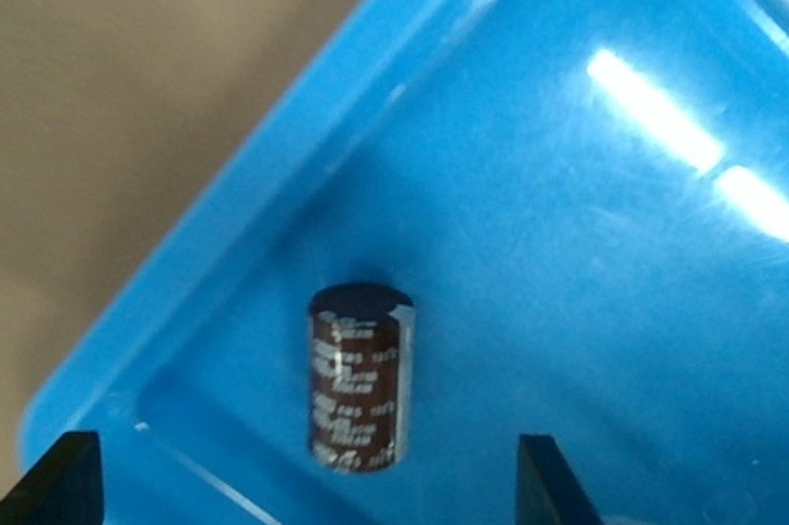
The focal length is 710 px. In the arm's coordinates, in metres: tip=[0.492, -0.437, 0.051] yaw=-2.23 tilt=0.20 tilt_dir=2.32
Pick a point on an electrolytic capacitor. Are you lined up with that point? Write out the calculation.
Electrolytic capacitor: pixel (361, 376)
Where the gripper would land: (318, 410)
Offset right in the picture ≈ 0.011 m
Offset up in the picture ≈ 0.011 m
Picture right, in the arm's axes = (cos(yaw), sin(yaw)) = (cos(-2.23), sin(-2.23)) = (-0.612, -0.790)
Picture up, in the arm's axes = (-sin(yaw), cos(yaw)) = (0.790, -0.612)
Move = offset right × picture right + offset up × picture up = 0.011 × (-0.612, -0.790) + 0.011 × (0.790, -0.612) = (0.002, -0.015) m
New position = tip + move = (0.492, -0.437) + (0.002, -0.015) = (0.494, -0.452) m
Length of the move = √(0.002² + (-0.015)²) = 0.015 m
Lined up (within 0.02 m)? 0.015 < 0.02, so yes
